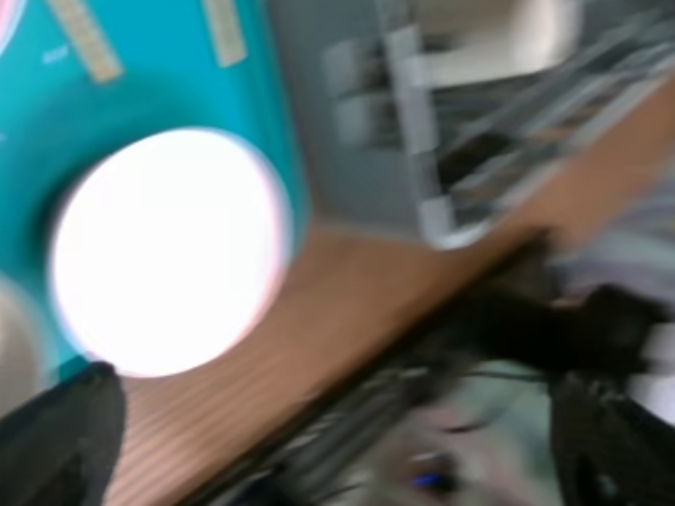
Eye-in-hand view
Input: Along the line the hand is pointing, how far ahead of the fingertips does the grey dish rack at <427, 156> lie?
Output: 0.217 m forward.
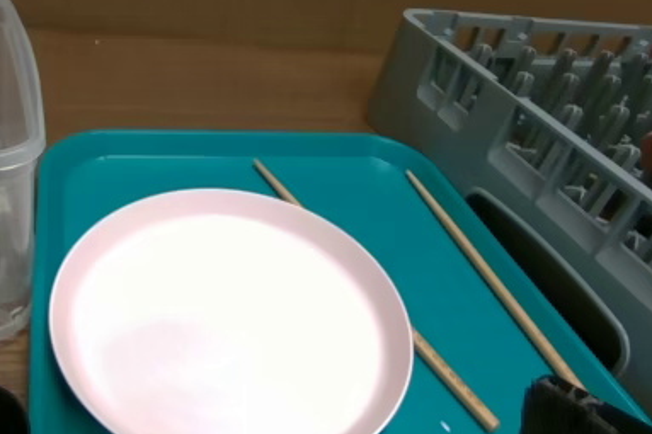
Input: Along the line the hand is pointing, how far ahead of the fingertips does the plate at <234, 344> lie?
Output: 0.154 m forward.
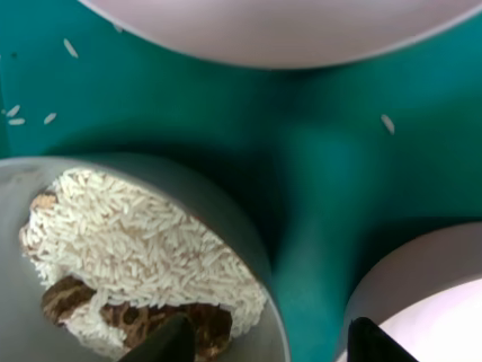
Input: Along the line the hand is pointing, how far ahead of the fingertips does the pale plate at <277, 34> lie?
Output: 0.046 m forward.
